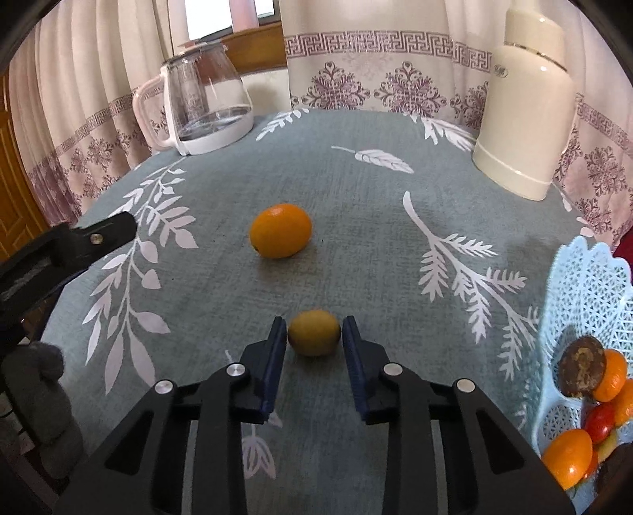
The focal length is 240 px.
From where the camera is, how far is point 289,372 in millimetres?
122

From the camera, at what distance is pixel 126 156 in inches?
22.94

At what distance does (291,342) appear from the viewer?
12.1 centimetres

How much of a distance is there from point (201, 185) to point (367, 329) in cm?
24.6

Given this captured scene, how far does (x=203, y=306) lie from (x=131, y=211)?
0.215 metres

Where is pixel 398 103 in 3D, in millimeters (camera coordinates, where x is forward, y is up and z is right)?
(402, 322, 171)

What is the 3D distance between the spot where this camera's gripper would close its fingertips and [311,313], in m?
0.013

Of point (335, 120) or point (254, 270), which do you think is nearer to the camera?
point (254, 270)

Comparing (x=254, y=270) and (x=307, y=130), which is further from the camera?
(x=307, y=130)

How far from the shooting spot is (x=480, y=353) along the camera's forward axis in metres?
0.112

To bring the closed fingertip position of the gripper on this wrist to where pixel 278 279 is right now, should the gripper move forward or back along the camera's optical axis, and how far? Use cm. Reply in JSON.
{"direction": "forward", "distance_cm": 3.6}

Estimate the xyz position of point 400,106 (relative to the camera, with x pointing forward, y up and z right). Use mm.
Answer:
(405, 317, 175)

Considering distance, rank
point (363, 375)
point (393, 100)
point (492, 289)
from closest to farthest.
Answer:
point (363, 375) < point (492, 289) < point (393, 100)

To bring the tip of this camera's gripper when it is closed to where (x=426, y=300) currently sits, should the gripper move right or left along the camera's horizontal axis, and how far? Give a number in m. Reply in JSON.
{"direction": "right", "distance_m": 0.069}

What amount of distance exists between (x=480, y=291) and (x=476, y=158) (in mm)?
224

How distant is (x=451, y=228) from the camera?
176mm

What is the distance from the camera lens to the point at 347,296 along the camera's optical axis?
15.0cm

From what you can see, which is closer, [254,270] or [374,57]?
[254,270]

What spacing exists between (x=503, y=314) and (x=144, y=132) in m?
0.493

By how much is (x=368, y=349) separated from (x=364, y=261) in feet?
0.274

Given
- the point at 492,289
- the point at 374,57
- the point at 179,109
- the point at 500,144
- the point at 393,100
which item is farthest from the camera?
the point at 393,100

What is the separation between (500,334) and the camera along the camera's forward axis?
0.116 metres

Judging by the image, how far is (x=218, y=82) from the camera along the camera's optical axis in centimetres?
29.5

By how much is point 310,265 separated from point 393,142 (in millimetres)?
230

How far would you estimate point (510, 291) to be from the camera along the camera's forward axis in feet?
0.438

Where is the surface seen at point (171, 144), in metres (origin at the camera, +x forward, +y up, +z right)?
(0.327, 0.200, -0.245)

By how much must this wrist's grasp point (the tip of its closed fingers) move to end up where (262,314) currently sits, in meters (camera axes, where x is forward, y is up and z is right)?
(0.018, 0.003, -0.034)
